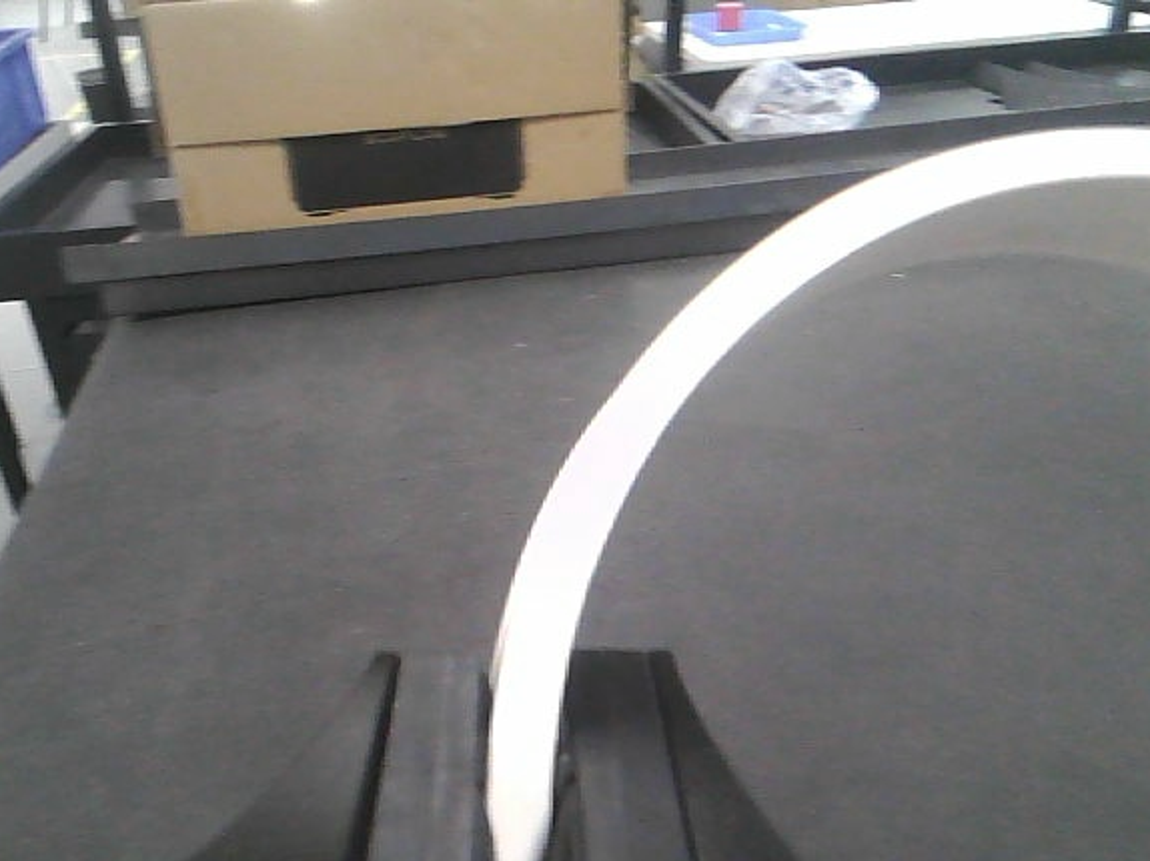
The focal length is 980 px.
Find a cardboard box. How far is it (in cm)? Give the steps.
Position in the image: (329, 111)
Edges: (163, 116), (621, 108)
Apparent size = sqrt((621 - 163)**2 + (116 - 108)**2) = 458 px
Real size ~ 46.0 cm
Depth = focal length * real size / apparent size = 980 * 46.0 / 458 = 98.4 cm
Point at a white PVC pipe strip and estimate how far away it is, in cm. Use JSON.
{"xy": [1080, 195], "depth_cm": 12.6}
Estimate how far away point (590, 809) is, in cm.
8.3
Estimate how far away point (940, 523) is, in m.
0.632
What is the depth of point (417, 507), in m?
0.696
